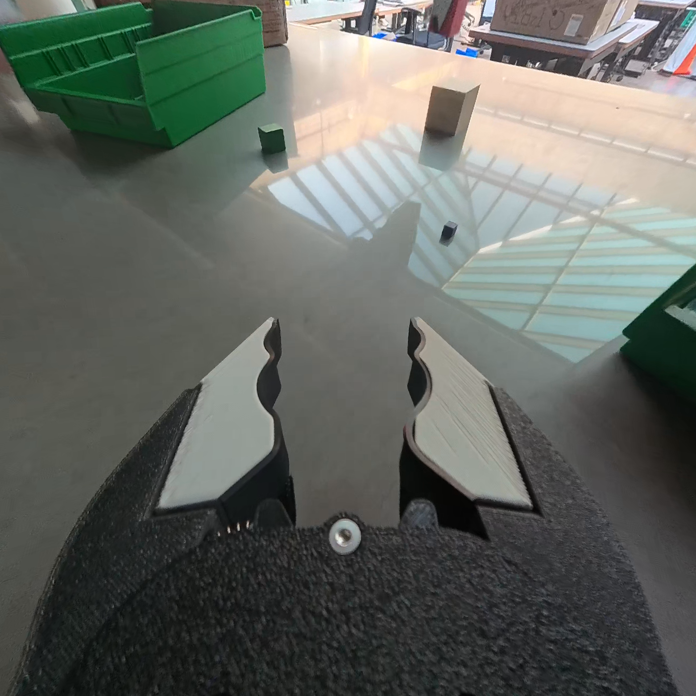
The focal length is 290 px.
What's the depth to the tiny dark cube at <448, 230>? 28.5 centimeters.
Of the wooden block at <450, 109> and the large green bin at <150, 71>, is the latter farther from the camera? No
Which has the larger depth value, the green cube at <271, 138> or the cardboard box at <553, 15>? That would be the cardboard box.
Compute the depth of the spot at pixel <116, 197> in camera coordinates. I'd say 32.6 centimeters.
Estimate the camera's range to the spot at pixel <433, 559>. Estimated at 4.9 centimeters.
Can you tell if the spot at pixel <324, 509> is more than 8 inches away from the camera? No
